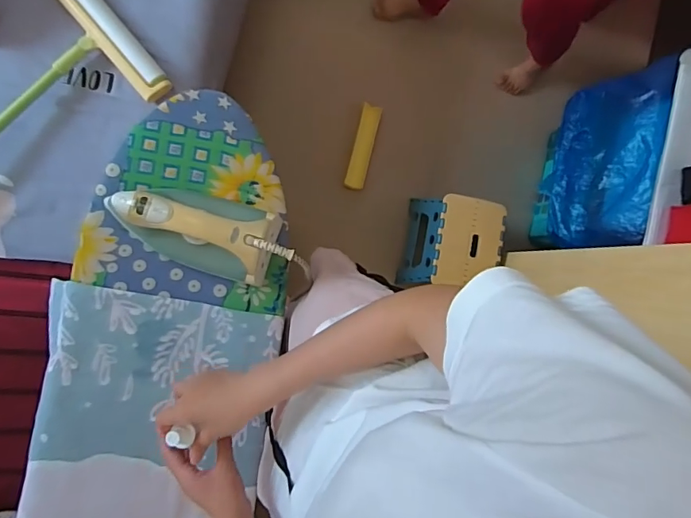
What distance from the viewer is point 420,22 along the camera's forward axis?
1.395 m

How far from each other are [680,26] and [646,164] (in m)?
1.302

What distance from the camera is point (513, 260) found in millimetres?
1205

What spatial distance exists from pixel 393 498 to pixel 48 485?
57.0 cm

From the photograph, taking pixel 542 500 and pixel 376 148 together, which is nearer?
pixel 542 500

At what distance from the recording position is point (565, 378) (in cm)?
20.7

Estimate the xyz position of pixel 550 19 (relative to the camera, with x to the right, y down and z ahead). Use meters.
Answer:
(0.493, -0.575, 1.088)

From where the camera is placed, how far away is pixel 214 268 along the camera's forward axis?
26.25 inches

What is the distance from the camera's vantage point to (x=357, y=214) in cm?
132.4

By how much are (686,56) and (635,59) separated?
667 millimetres

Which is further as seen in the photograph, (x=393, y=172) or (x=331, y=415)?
(x=393, y=172)

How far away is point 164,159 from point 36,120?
32.4 centimetres

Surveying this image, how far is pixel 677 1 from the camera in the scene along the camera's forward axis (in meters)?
1.844

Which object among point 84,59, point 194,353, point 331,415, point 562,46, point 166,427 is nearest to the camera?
point 331,415

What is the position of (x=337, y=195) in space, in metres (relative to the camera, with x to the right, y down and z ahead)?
(-0.022, -0.185, 1.311)

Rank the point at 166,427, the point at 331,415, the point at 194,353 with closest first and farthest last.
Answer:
1. the point at 331,415
2. the point at 166,427
3. the point at 194,353

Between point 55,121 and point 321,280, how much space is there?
1.913 ft

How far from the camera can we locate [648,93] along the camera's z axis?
3.525 ft

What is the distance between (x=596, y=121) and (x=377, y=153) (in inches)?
23.52

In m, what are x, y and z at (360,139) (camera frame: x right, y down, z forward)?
(0.046, -0.356, 1.350)

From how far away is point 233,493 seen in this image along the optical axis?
51.3 centimetres

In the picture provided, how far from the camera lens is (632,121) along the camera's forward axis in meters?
1.112

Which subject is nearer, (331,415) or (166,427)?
(331,415)
